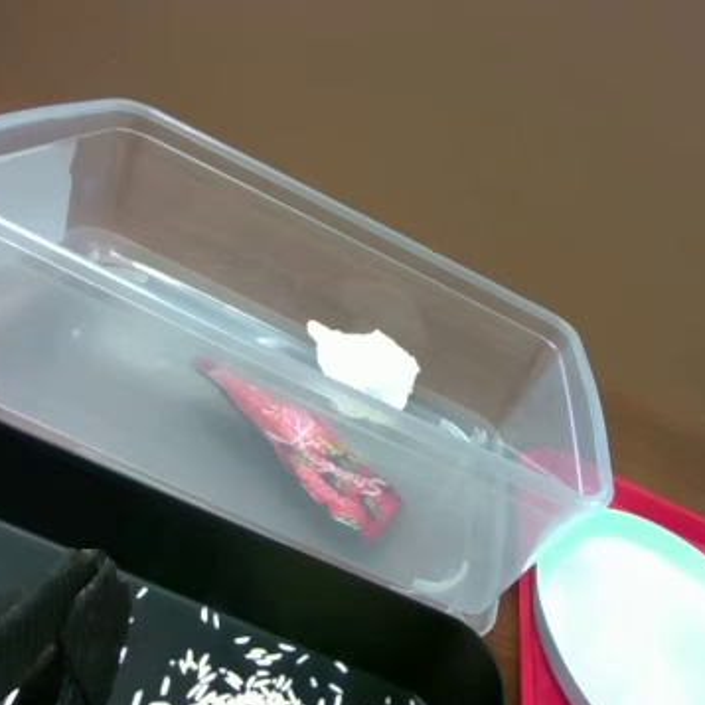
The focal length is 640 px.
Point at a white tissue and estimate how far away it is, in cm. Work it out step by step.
Location: (364, 362)
Edges: (308, 333), (414, 381)
Span in the image = √((414 - 308)² + (381 - 333)²) = 116 px
Actual span ≈ 6.9 cm
Distance from the camera = focal length · actual span / span in the image = 640 · 6.9 / 116 = 38.1 cm
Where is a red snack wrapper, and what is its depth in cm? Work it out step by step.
Location: (342, 484)
Edges: (226, 368), (386, 527)
Span in the image = √((386 - 226)² + (527 - 368)²) = 226 px
Actual span ≈ 9.8 cm
Distance from the camera = focal length · actual span / span in the image = 640 · 9.8 / 226 = 27.8 cm
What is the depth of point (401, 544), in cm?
28.8
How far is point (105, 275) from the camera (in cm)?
23.2
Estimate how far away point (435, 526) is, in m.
0.282
